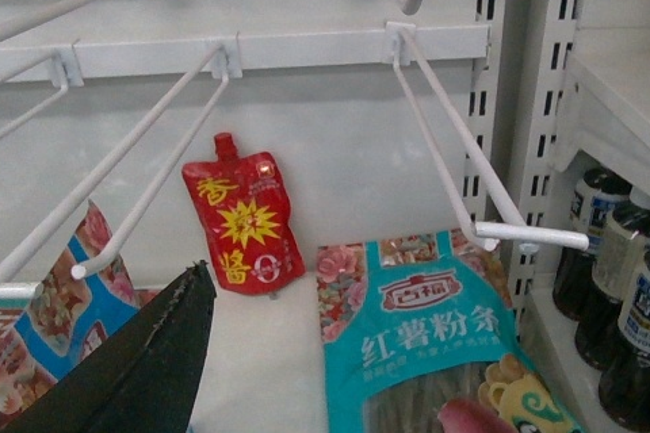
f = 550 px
left shift needed to align gripper with the noodle packet at column 434, row 389?

No

Report the distance the noodle packet at column 434, row 389 lies ahead of the fingertips along the gripper's heading. [cm]

About 19.7 cm

